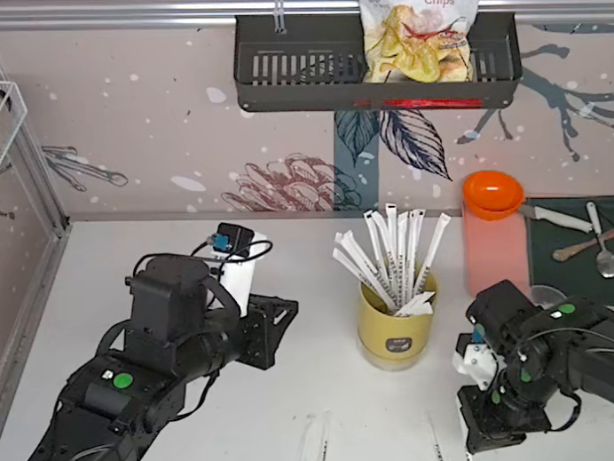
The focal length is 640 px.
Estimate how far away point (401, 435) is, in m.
0.945
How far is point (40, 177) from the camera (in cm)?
117.7
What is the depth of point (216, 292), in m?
0.582
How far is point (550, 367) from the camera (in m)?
0.633
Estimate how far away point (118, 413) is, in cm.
51.8
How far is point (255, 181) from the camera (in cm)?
123.4
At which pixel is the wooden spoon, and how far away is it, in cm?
(560, 256), 115.9 cm
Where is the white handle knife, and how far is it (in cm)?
(539, 211), 121.8 cm
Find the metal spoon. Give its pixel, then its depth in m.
(608, 265), 1.146 m
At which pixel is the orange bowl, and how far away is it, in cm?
(487, 194), 120.4 cm
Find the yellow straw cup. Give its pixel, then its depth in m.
(390, 342), 0.940 m
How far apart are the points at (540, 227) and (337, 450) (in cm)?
58.3
